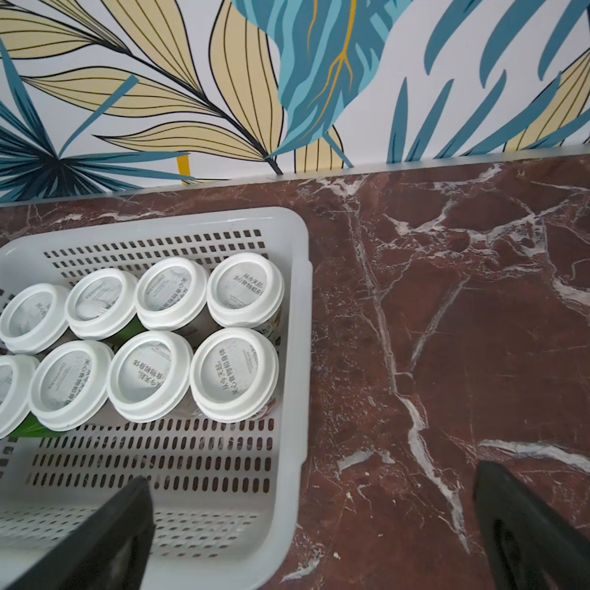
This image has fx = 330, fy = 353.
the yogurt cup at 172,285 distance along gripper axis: 230mm
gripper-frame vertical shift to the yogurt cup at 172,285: 55mm down
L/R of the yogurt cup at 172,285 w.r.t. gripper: left
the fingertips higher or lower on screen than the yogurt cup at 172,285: lower
